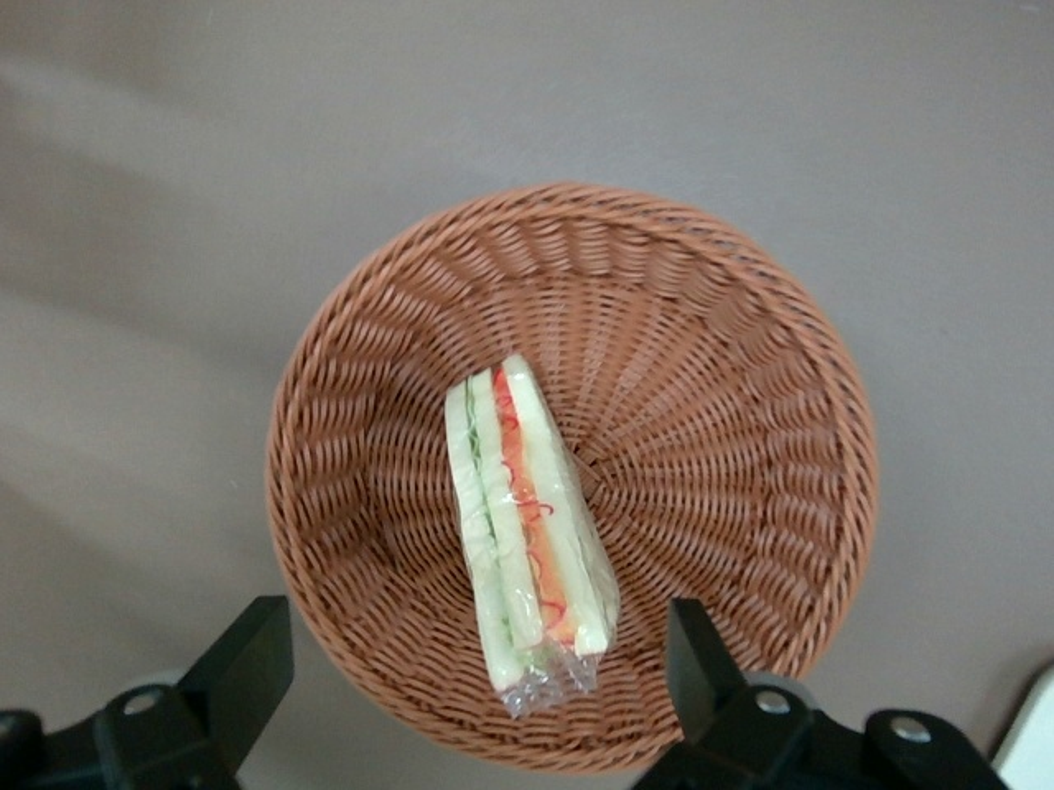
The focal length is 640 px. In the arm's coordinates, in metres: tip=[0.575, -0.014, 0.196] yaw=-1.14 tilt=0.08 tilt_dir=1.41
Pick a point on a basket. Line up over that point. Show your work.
Basket: at (704, 394)
Where the gripper would land: (518, 496)
Error right in the picture ≈ 0.091 m
Error up in the picture ≈ 0.035 m
Picture right, in the arm's axes = (cos(yaw), sin(yaw)) = (cos(-1.14), sin(-1.14)) = (0.418, -0.909)
Picture up, in the arm's axes = (-sin(yaw), cos(yaw)) = (0.909, 0.418)
Move = error right · picture right + error up · picture up = 0.091 · (0.418, -0.909) + 0.035 · (0.909, 0.418) = (0.070, -0.068) m
Goal = tip + move = (0.575, -0.014) + (0.070, -0.068) = (0.645, -0.082) m
Distance to move = √(0.070² + (-0.068)²) = 0.098 m
Lined up before moving (within 0.02 m)? 0.098 ≥ 0.02, so no
